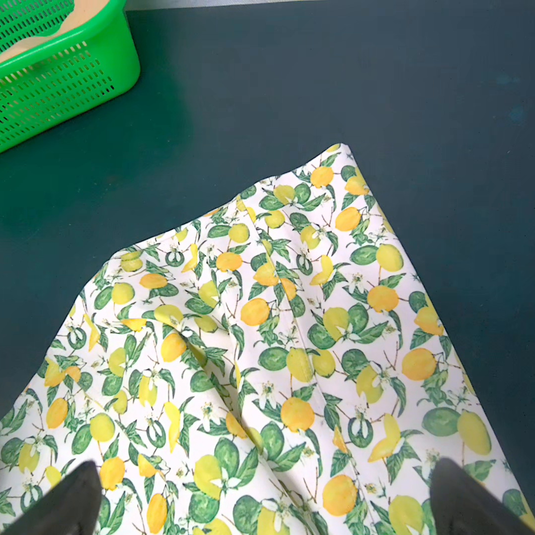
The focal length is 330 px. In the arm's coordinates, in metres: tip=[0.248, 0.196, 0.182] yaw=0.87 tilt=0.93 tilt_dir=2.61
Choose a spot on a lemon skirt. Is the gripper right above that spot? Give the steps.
Lemon skirt: pixel (251, 374)
Spot straight below the gripper: (309, 466)
Offset right in the image ≈ -0.043 m
Offset up in the image ≈ 0.065 m
Image right, in the arm's axes = (cos(yaw), sin(yaw)) = (cos(0.87), sin(0.87)) = (0.645, 0.764)
Image up, in the arm's axes = (-sin(yaw), cos(yaw)) = (-0.764, 0.645)
Move = offset right × image right + offset up × image up = -0.043 × (0.645, 0.764) + 0.065 × (-0.764, 0.645) = (-0.077, 0.009) m
Goal = tip + move = (0.248, 0.196) + (-0.077, 0.009) = (0.171, 0.205) m
Length of the move = √((-0.077)² + 0.009²) = 0.078 m
Lined up (within 0.02 m)? 0.078 ≥ 0.02, so no
